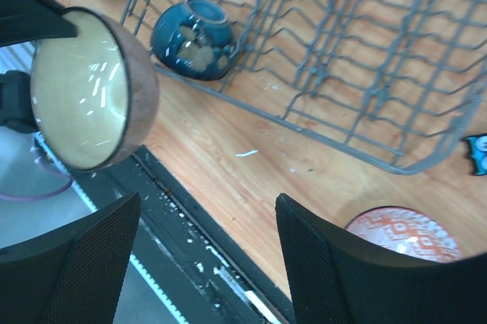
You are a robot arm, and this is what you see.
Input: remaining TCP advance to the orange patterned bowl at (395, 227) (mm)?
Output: 81 mm
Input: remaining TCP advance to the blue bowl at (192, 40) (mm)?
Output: 265 mm
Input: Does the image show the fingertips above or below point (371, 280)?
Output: above
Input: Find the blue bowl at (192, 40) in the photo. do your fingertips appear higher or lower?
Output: lower
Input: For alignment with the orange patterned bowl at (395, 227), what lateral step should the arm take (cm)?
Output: 22 cm right
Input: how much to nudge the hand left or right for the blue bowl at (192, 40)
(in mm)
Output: 28 mm left
